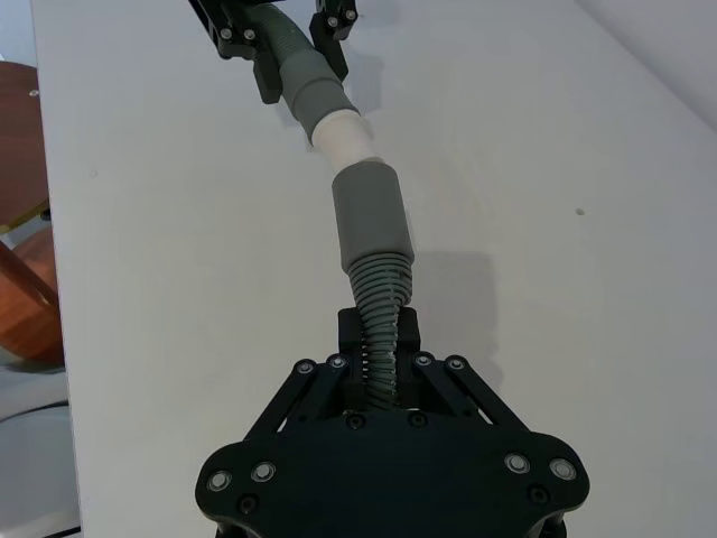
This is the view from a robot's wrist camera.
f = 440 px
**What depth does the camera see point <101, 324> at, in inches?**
Its depth is about 9.9 inches.

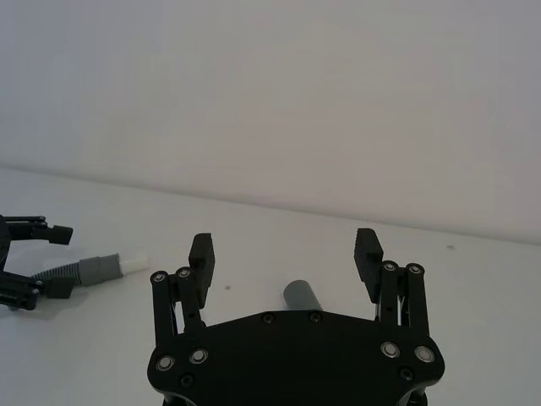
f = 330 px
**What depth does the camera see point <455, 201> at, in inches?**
Its depth is about 16.8 inches.

